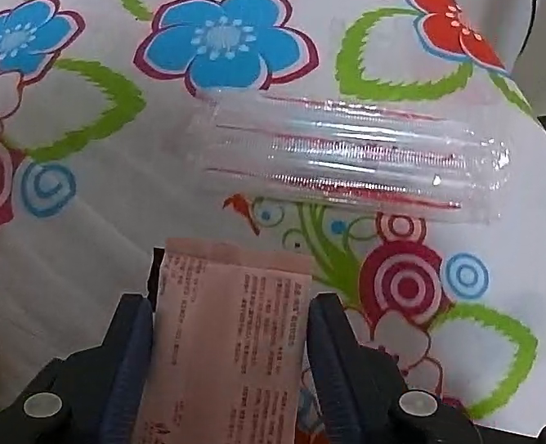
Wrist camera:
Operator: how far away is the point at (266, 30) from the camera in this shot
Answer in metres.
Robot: 0.220
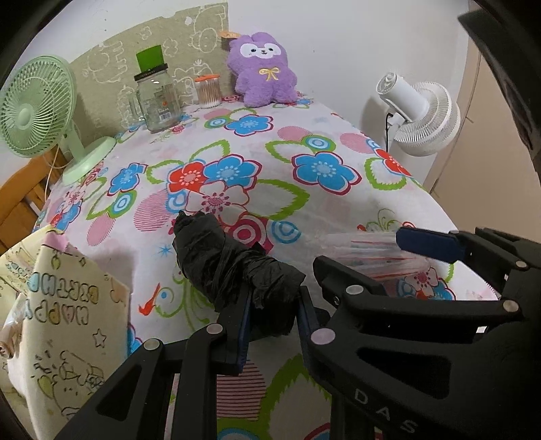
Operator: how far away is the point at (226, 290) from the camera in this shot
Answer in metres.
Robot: 0.118
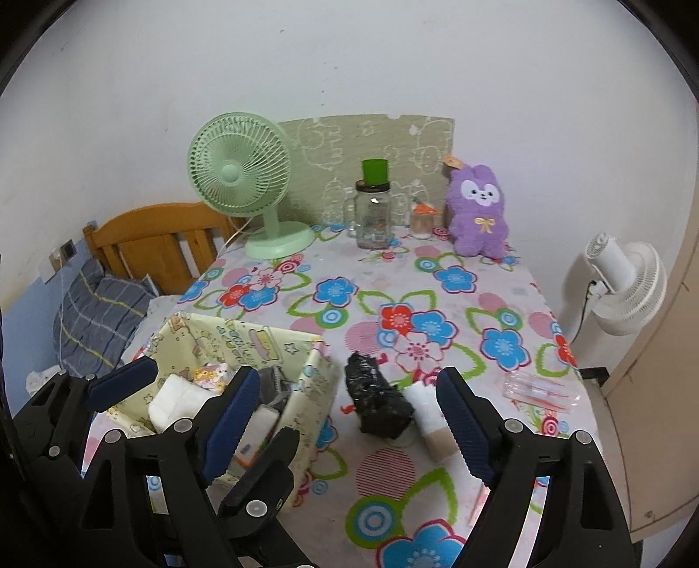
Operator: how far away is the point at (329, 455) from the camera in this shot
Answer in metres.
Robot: 0.243
